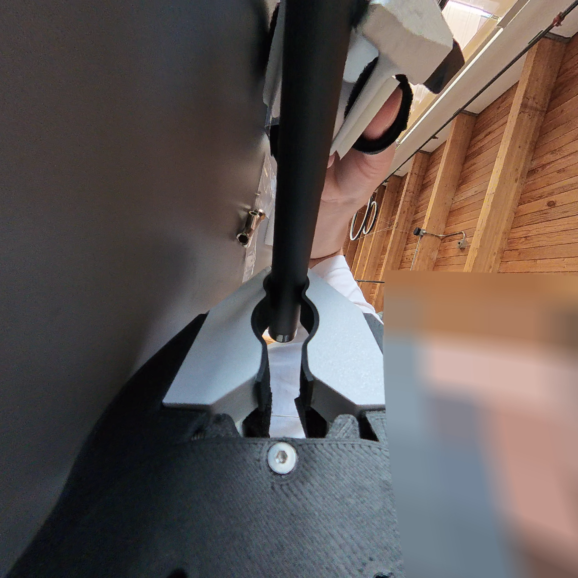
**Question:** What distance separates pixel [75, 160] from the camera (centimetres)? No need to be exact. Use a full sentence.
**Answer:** The depth of pixel [75, 160] is 4 centimetres.

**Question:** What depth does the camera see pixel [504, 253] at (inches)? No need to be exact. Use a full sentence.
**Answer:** In this image, the depth of pixel [504, 253] is roughly 108 inches.

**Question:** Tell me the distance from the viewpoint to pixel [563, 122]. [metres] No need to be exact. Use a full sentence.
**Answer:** Pixel [563, 122] appears at a camera distance of 2.45 metres.

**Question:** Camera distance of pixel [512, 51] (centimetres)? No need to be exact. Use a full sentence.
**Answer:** Relative to the camera, pixel [512, 51] sits at a depth of 285 centimetres.

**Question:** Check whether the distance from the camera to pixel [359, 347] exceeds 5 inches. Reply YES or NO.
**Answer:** NO.

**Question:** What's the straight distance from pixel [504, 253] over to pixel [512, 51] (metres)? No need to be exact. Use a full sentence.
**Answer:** The 3D distance between pixel [504, 253] and pixel [512, 51] comes to 2.39 metres.

